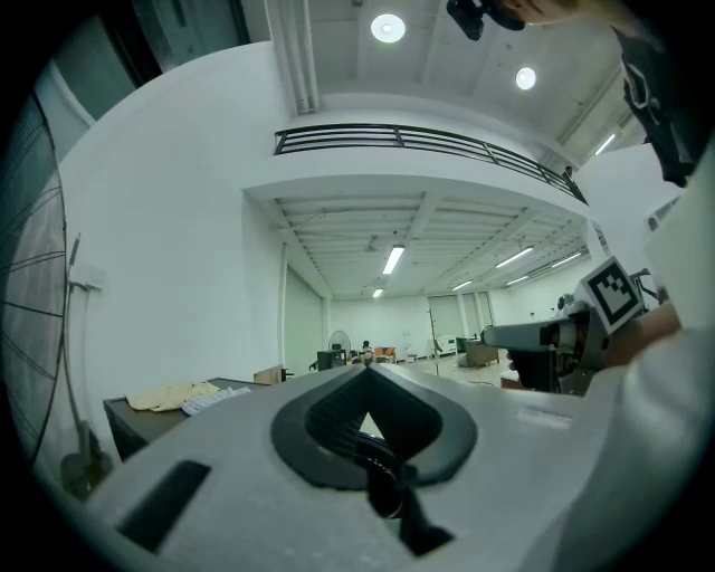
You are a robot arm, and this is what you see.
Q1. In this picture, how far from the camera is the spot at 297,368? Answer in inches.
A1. 113.5 inches

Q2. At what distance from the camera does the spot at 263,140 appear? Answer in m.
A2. 1.501 metres

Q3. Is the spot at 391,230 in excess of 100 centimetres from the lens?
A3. Yes

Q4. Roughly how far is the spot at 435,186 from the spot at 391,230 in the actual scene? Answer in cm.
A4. 119.5 centimetres

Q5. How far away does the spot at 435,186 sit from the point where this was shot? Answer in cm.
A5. 147.2 centimetres

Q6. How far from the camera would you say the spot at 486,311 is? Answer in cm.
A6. 495.2 centimetres

